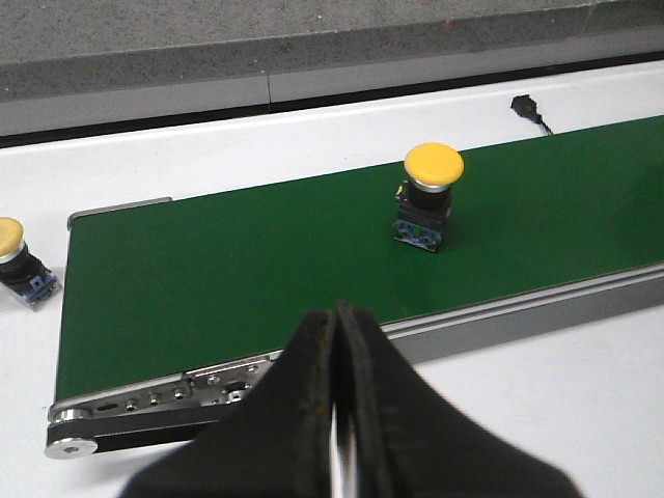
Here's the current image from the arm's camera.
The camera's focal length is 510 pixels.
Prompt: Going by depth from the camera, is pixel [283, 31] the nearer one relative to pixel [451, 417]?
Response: no

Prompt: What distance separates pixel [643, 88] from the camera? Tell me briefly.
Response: The estimated depth of pixel [643, 88] from the camera is 0.636 m.

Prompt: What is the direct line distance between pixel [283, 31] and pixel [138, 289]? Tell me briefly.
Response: The 3D distance between pixel [283, 31] and pixel [138, 289] comes to 0.311 m.

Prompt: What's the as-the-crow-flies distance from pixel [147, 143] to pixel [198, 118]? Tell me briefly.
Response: Pixel [198, 118] lies at a distance from pixel [147, 143] of about 0.064 m.

